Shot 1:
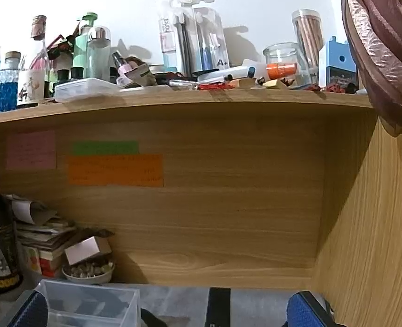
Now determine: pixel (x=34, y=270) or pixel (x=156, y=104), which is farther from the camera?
Pixel (x=34, y=270)
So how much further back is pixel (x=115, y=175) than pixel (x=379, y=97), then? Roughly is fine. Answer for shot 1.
Roughly 38cm
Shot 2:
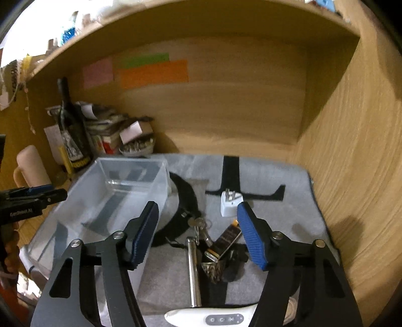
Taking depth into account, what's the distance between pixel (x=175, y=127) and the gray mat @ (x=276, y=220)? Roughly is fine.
Roughly 35cm
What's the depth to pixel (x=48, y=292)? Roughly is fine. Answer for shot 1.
Roughly 37cm
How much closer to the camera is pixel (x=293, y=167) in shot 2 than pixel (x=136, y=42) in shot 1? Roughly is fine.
23cm
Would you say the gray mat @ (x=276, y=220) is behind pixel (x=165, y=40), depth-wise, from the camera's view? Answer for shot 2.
No
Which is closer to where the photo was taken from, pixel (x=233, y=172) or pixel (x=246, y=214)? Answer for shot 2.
Pixel (x=246, y=214)
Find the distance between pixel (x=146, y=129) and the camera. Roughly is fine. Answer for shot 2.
Roughly 40cm
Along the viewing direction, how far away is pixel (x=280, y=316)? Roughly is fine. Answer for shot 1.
Roughly 42cm
